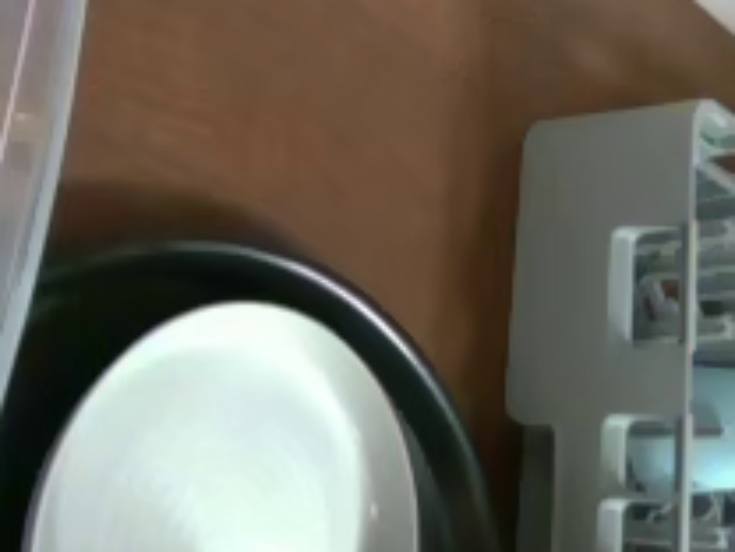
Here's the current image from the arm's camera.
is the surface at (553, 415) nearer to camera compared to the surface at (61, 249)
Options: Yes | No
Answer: No
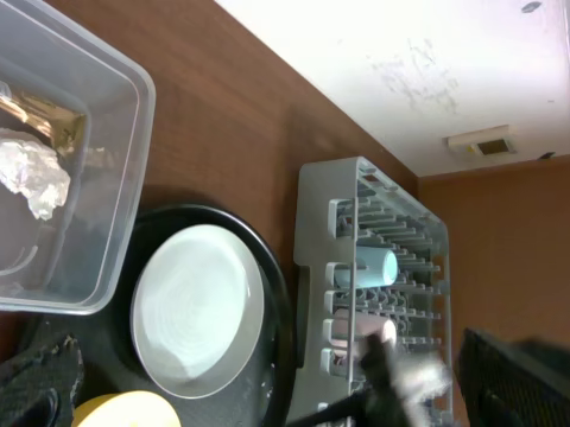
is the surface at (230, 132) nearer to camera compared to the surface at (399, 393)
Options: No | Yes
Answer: No
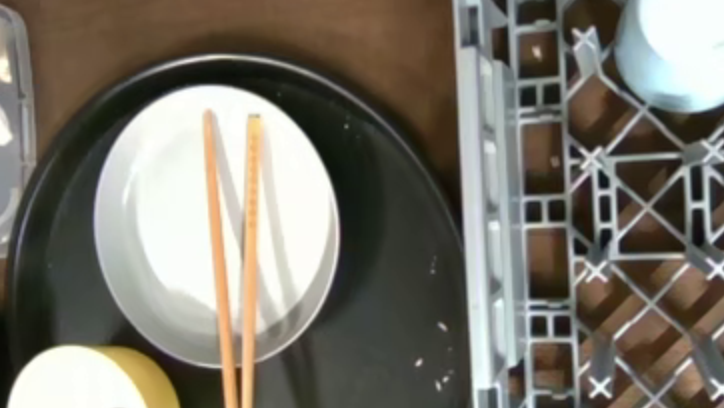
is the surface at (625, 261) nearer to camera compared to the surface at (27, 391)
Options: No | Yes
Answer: Yes
